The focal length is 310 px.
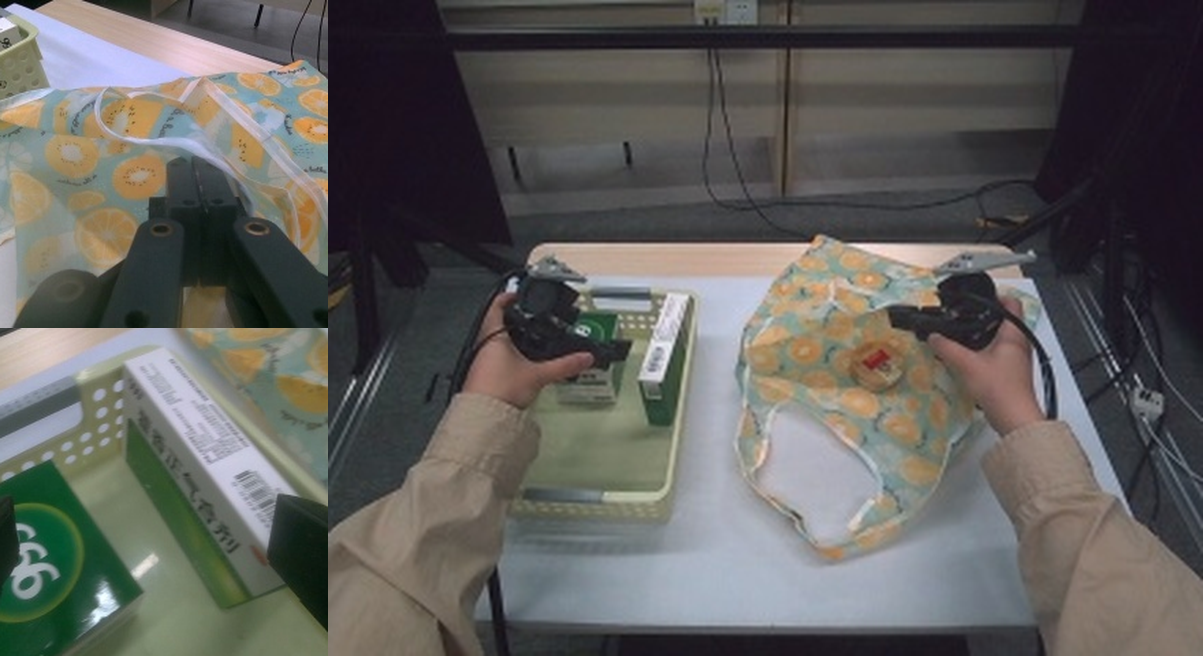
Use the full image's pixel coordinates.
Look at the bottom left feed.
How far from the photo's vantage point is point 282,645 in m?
0.20

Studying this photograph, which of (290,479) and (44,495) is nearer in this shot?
(44,495)

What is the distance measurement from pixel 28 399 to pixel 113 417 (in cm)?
6.6

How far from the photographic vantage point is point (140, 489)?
0.791 ft

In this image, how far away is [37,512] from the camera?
0.464 feet

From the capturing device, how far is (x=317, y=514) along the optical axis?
8.6 centimetres

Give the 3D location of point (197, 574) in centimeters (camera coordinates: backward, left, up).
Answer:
(-21.5, -2.1, -5.6)

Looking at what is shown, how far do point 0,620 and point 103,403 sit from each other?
14.3 cm

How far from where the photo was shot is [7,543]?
0.08m

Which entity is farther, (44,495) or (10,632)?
(44,495)

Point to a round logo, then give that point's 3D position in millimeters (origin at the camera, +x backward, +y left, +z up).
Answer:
[54, 554], at (-132, 49, -28)

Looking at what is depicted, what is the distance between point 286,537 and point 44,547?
9.7 cm

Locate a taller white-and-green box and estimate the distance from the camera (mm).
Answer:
[198,462], 150 mm

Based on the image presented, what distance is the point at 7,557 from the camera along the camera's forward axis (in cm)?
7.9

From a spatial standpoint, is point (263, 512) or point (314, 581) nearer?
point (314, 581)

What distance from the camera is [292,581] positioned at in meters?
0.09

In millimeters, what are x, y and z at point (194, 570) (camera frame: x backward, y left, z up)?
(-217, -20, -54)

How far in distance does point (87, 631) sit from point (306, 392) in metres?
0.20

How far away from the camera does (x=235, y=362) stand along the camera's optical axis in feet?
0.84
